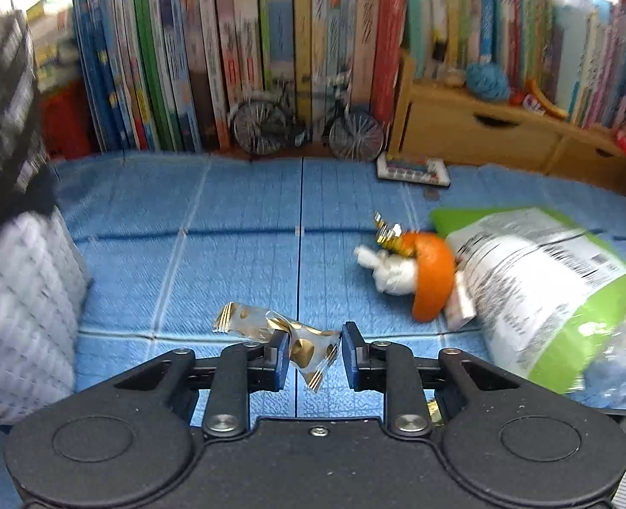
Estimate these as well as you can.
Q: What's the camera depth reading for the surface at (281, 298)? Give it in cm. Tell me briefly.
A: Roughly 24.3 centimeters.
Q: How far would I have to move to get from the surface at (126, 40) to the surface at (485, 359) in a straight line? Give it in cm. Tell me briefly.
A: ~44.2 centimeters
Q: Give the depth of the surface at (193, 84) relative to the camera. Give it in cm. Tell me briefly.
A: Somewhere near 30.7 centimeters.
Q: How far away from the viewer does the surface at (454, 141) sit? Give it in cm. Answer in a sentence.
A: The surface at (454, 141) sits about 34.3 centimeters away.
Q: How far does the camera sit from the surface at (265, 186)? Give it in cm. Answer in a sentence.
A: I'd estimate 32.4 centimeters.
Q: distance from camera to the surface at (542, 262)? Give it in cm. Tell me briefly.
A: Looks like 19.4 centimeters.
Q: What's the depth to the surface at (126, 40)? Give it in cm. Tell me briefly.
A: Close to 23.2 centimeters.
